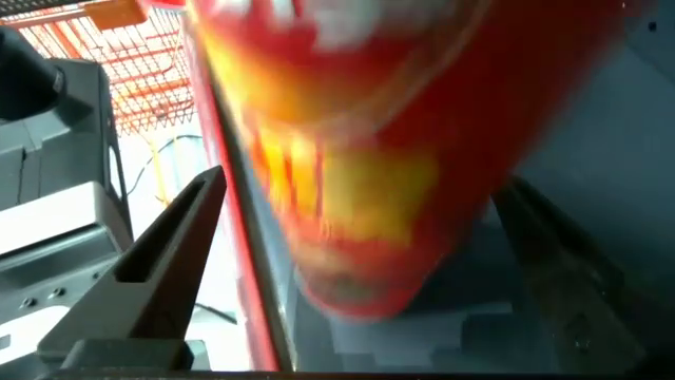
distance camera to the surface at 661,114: 22.4 centimeters
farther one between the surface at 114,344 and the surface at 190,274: The surface at 190,274
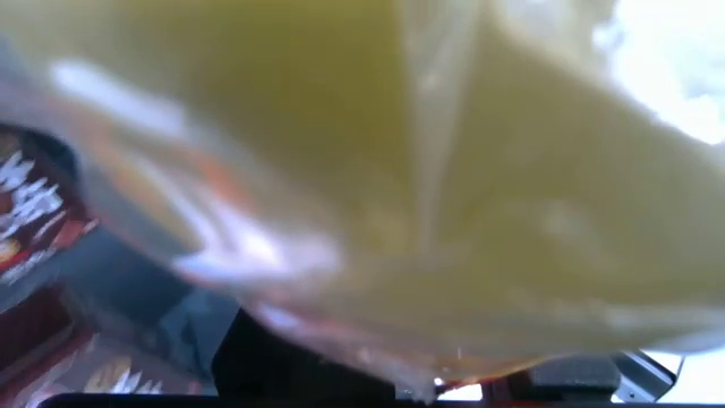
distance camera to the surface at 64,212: 28.0 centimeters
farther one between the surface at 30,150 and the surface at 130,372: The surface at 30,150
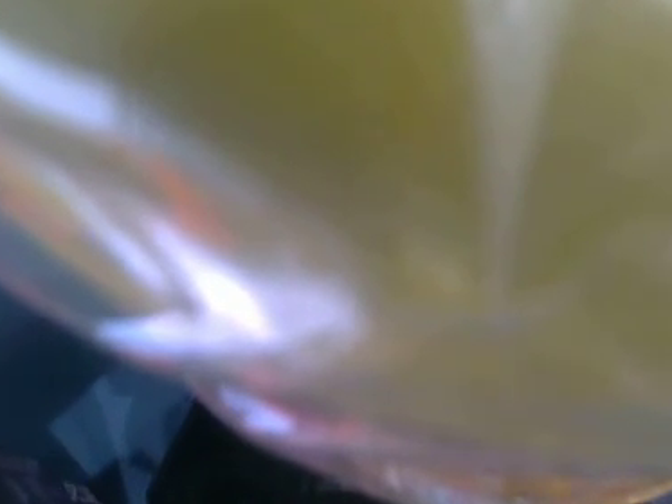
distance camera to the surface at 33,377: 27.7 centimeters
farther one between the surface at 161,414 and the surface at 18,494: The surface at 161,414
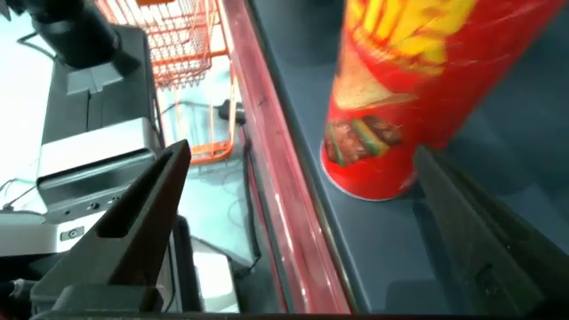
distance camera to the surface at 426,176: 11.3 centimeters
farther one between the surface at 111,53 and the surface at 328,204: The surface at 111,53
